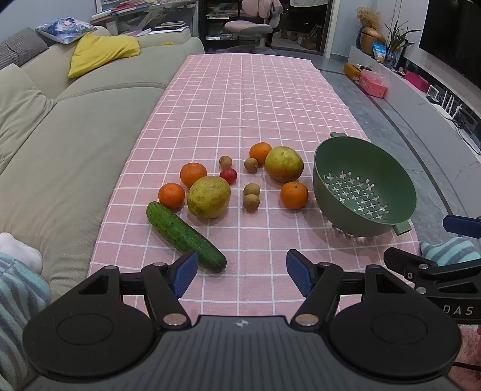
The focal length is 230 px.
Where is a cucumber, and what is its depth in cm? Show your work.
Pixel: (185, 236)
Edge pixels: (176, 249), (193, 228)
Size in the image = sqrt((193 - 176)^2 + (249 - 228)^2) = 27 px
Actual size: about 3.7 cm
Distance from the camera = focal length * actual size / size in the image = 230 * 3.7 / 27 = 31.5 cm
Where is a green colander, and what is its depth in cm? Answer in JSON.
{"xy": [365, 186], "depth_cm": 40.2}
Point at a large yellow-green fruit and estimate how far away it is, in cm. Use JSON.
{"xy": [284, 164], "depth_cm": 36.2}
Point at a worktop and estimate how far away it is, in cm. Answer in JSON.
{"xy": [271, 99], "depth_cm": 60.7}
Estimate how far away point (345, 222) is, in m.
0.293
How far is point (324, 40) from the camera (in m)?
2.319
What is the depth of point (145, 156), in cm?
44.1
